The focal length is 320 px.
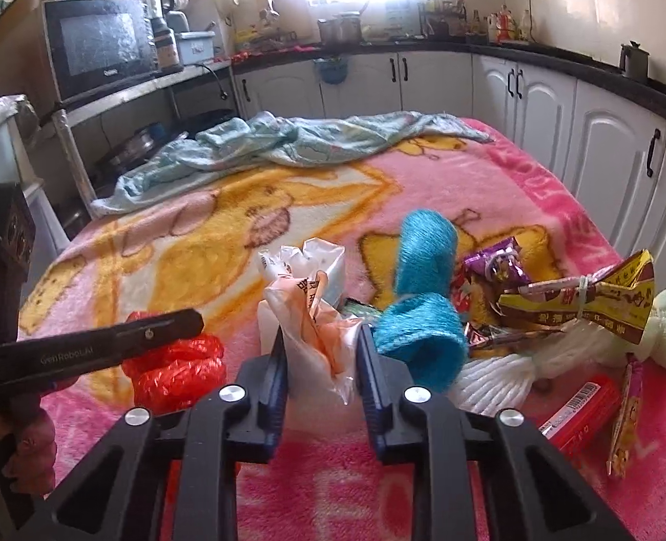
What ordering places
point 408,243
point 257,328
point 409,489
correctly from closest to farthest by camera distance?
point 409,489 → point 408,243 → point 257,328

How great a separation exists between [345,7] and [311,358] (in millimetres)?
2172

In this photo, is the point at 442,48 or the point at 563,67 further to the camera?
the point at 442,48

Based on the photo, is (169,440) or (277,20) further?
(277,20)

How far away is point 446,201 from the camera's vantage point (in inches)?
13.98

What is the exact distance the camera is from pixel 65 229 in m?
0.617

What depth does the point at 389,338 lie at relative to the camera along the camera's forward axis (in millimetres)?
159

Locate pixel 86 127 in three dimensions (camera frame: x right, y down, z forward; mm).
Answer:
(-893, -511, 789)

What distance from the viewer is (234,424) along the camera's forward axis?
0.072m

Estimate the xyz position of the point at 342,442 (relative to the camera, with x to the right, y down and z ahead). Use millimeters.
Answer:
(6, 103, 168)

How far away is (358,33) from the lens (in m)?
1.291

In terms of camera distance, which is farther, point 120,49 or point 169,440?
point 120,49

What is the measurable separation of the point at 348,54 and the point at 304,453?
164.8 centimetres

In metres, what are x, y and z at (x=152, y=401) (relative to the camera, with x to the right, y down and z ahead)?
(-0.090, 0.068, 0.130)

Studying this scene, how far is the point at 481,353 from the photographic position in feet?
0.572

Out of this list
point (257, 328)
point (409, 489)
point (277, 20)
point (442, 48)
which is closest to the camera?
point (409, 489)

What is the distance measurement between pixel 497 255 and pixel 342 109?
148.9cm

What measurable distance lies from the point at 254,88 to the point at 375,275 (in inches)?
60.26

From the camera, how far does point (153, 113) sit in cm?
123.1

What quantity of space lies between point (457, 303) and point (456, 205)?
17.0cm

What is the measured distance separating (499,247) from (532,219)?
0.376 feet

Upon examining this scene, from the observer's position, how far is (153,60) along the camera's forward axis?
667 millimetres

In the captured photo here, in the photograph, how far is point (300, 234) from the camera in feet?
1.106
